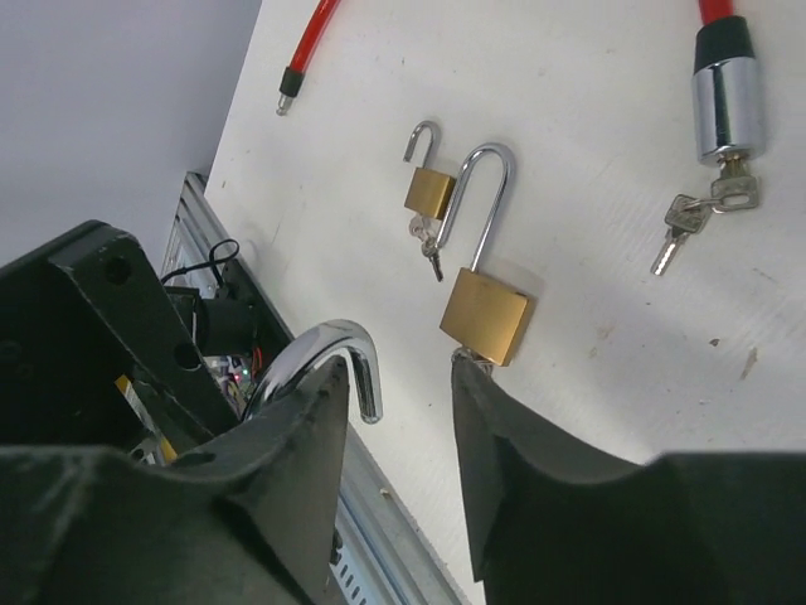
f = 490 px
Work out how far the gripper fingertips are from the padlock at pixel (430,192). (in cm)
22.4
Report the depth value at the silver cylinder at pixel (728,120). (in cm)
20.9
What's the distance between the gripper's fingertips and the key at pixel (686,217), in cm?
17.5
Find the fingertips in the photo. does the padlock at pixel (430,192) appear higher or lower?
higher
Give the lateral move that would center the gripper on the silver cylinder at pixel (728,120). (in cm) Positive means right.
+14.0
